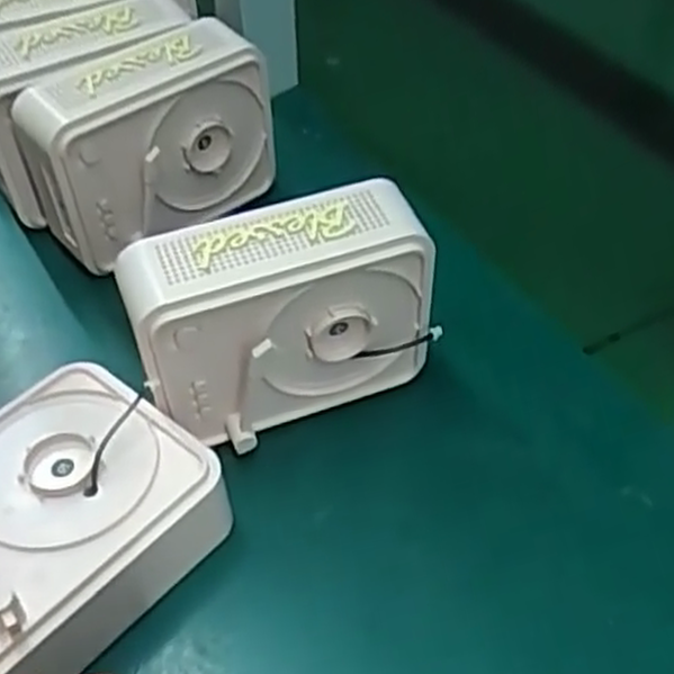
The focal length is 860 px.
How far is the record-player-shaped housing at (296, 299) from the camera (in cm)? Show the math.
Edge pixels: (138, 353), (436, 262)
Real span: about 13.5 cm
Span in the image = sqrt((436 - 138)^2 + (353 - 262)^2) = 312 px
Distance = focal length * real span / span in the image = 860 * 13.5 / 312 = 37.2 cm
